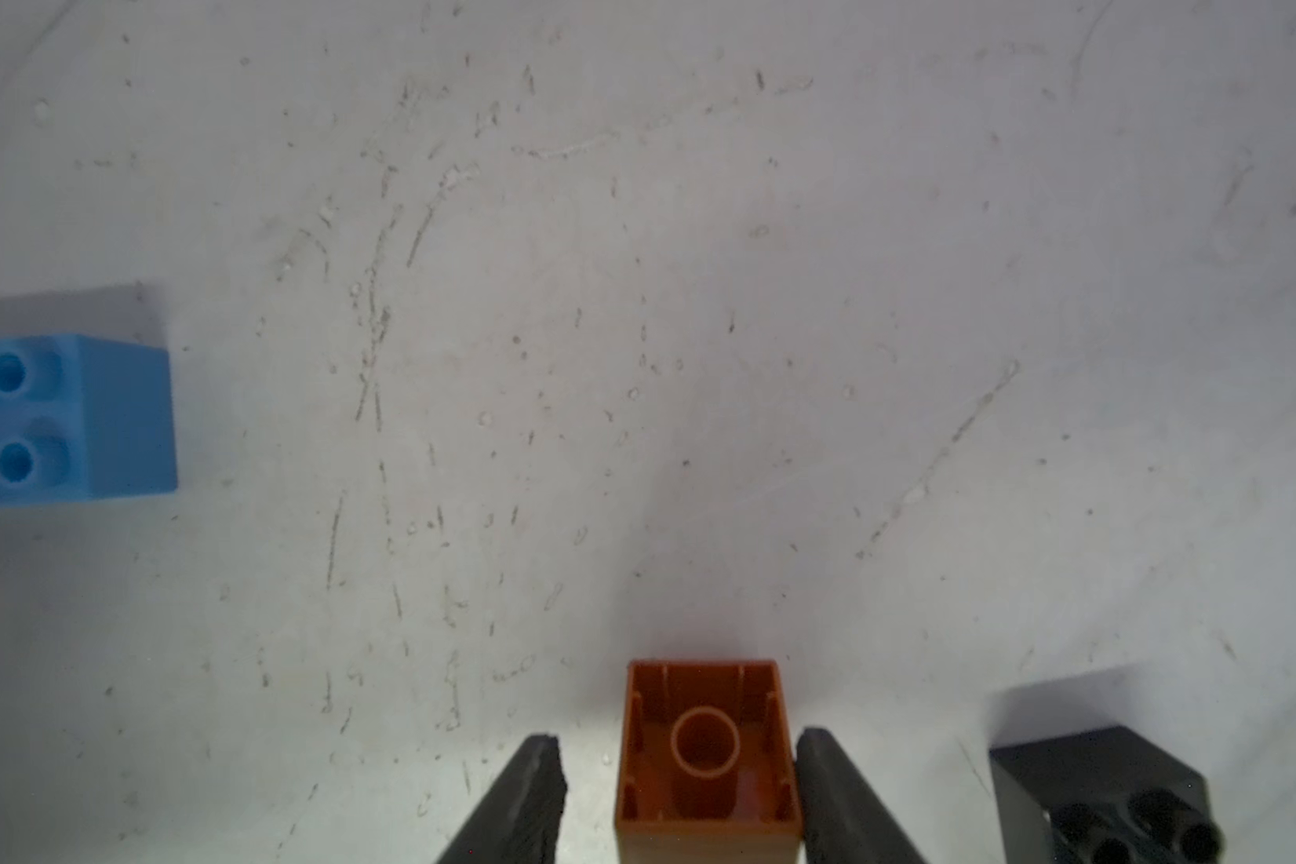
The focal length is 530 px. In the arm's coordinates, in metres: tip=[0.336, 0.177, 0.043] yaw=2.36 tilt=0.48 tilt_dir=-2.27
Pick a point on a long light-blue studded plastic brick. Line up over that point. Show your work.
Long light-blue studded plastic brick: pixel (52, 423)
Spot straight below the gripper: (676, 761)
Gap right in the picture ~ -0.124 m
Gap up in the picture ~ 0.056 m
Picture right, in the arm's axes = (cos(yaw), sin(yaw)) = (cos(2.36), sin(2.36)) = (-0.710, 0.704)
Picture up, in the arm's axes = (-sin(yaw), cos(yaw)) = (-0.704, -0.710)
Move = gap right * picture right + gap up * picture up = -0.124 * (-0.710, 0.704) + 0.056 * (-0.704, -0.710) = (0.049, -0.127) m
Target = tip + move = (0.336, 0.177) + (0.049, -0.127) = (0.385, 0.050) m
Distance to move = sqrt(0.049**2 + (-0.127)**2) = 0.136 m
Lined up already (within 0.02 m)? 0.136 >= 0.02, so no
